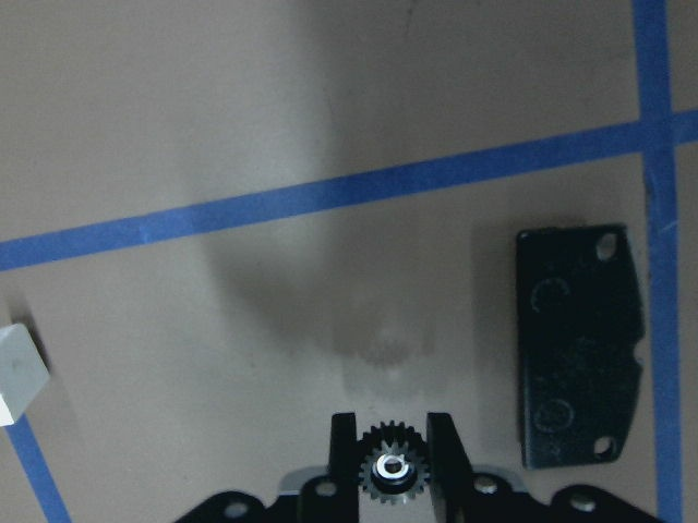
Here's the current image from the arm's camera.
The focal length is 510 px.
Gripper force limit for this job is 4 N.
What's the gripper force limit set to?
It's set to 4 N.
How far is it from the spot at (48, 344) over to the point @ (389, 470) (centimetres)? Just the number.
12.9
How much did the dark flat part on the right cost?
Can't tell the price from a photo.
What's the distance to the point @ (389, 470) from the camera position (centimetres)? Just the number.
14.9
is the camera less than 50 centimeters away from the spot at (55, 423)
Yes or no?
Yes
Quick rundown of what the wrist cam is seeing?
A light tabletop marked with strips of blue tape, with a dark flat plate that has holes and notches on the right and part of a white block at the left edge. Black gripper hardware comes in from the bottom, with a small toothed gear between its jaws.
